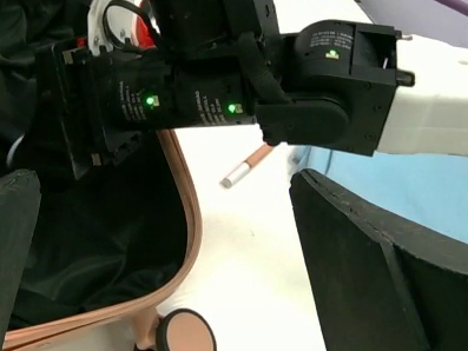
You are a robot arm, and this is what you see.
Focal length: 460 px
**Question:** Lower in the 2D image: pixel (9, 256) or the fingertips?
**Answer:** pixel (9, 256)

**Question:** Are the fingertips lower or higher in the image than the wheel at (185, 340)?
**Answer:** higher

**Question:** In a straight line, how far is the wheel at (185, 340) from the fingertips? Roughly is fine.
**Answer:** 0.27 m

